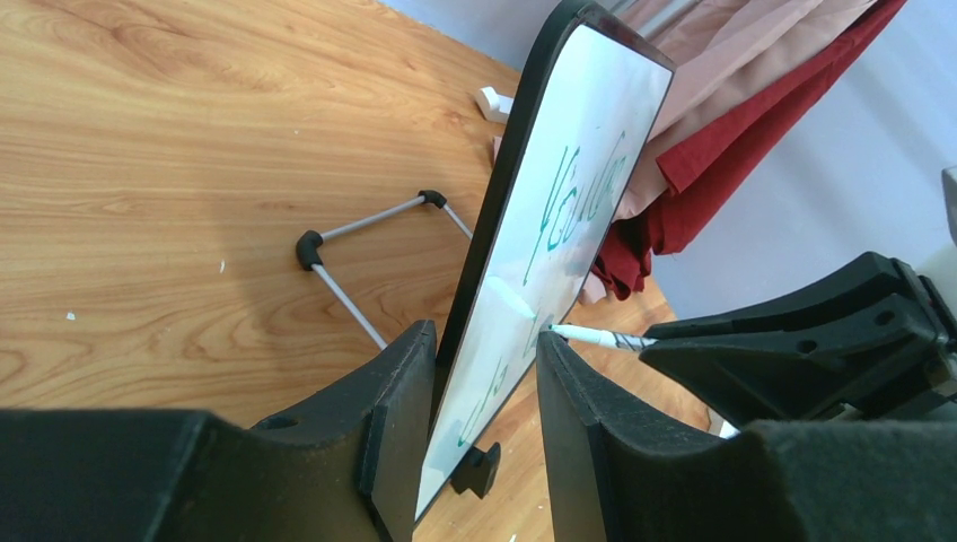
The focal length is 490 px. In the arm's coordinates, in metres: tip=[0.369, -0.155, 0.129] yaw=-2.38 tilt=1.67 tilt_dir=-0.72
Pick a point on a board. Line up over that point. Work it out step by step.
Board: at (596, 76)
Spot straight below the gripper: (478, 341)
Error right in the image ≈ -0.017 m, after correcting for the viewing angle (in raw pixels, the point is right of the landing spot)
Error up in the image ≈ 0.052 m
Image right, in the arm's axes = (cos(yaw), sin(yaw)) = (cos(-2.38), sin(-2.38)) = (-0.724, -0.690)
Image up, in the arm's axes = (-sin(yaw), cos(yaw)) = (0.690, -0.724)
Move = error right * image right + error up * image up = -0.017 * (-0.724, -0.690) + 0.052 * (0.690, -0.724) = (0.048, -0.026) m
Target = tip + move = (0.369, -0.155) + (0.048, -0.026) = (0.417, -0.181) m
Distance to move = sqrt(0.048^2 + (-0.026)^2) = 0.055 m
Already lined up (within 0.02 m)? 0.055 >= 0.02, so no
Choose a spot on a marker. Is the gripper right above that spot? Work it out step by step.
Marker: at (609, 339)
Spot straight below the gripper: (478, 341)
Error right in the image ≈ 0.120 m
Error up in the image ≈ 0.084 m
Image right, in the arm's axes = (cos(yaw), sin(yaw)) = (cos(-2.38), sin(-2.38)) = (-0.724, -0.690)
Image up, in the arm's axes = (-sin(yaw), cos(yaw)) = (0.690, -0.724)
Move = error right * image right + error up * image up = 0.120 * (-0.724, -0.690) + 0.084 * (0.690, -0.724) = (-0.029, -0.144) m
Target = tip + move = (0.369, -0.155) + (-0.029, -0.144) = (0.340, -0.299) m
Distance to move = sqrt((-0.029)^2 + (-0.144)^2) = 0.147 m
Lined up (within 0.02 m)? 0.147 >= 0.02, so no
